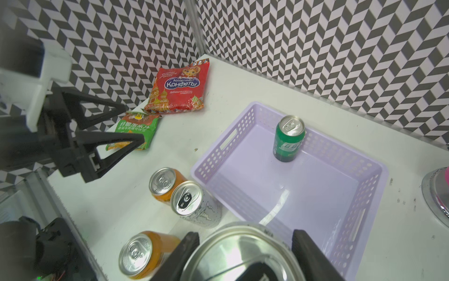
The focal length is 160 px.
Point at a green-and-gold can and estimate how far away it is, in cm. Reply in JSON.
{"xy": [290, 129], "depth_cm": 33.6}
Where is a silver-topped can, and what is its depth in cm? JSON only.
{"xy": [195, 206], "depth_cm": 24.8}
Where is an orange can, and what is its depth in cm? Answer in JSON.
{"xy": [167, 178], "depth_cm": 31.2}
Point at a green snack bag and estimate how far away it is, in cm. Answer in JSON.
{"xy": [136, 122], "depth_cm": 50.3}
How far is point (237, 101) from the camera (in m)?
0.551
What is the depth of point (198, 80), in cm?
57.6
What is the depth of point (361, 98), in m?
0.471
